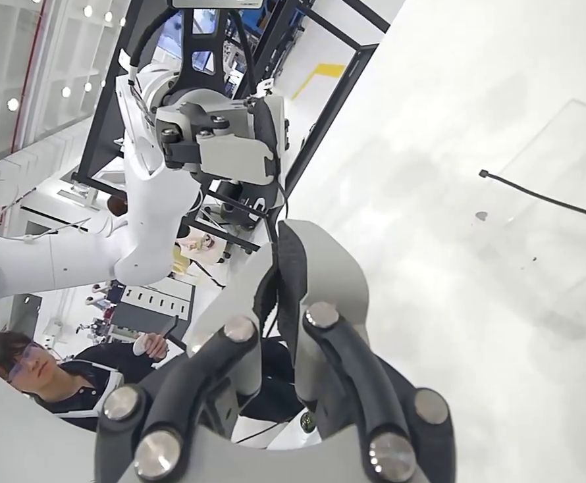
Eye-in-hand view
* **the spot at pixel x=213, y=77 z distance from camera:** 24 cm
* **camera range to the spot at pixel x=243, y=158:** 16 cm
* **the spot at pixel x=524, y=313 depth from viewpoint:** 21 cm
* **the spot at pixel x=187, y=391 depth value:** 7 cm
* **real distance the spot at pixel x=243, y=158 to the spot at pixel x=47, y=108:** 576 cm
